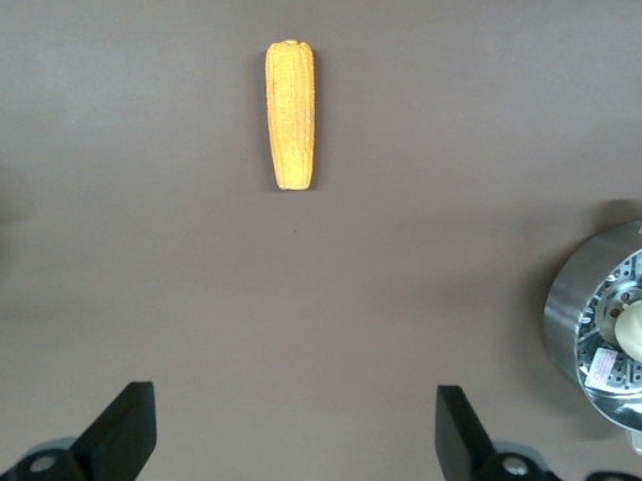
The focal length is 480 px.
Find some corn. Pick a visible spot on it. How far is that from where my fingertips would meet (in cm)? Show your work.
Where the fingertips would meet: at (300, 396), depth: about 16.4 cm
Corn: at (288, 59), depth: about 47.9 cm
Ahead = object depth - fingertip depth = 47.9 - 16.4 = 31.5 cm
Right of the fingertips: about -3.3 cm
Down from the fingertips: about -22.4 cm
Straight-line distance = sqrt(ahead^2 + right^2 + down^2) = sqrt(31.5^2 + (-3.3)^2 + (-22.4)^2) = 38.8 cm
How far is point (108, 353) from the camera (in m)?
0.581
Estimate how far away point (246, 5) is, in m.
0.510
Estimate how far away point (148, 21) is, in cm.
50.9
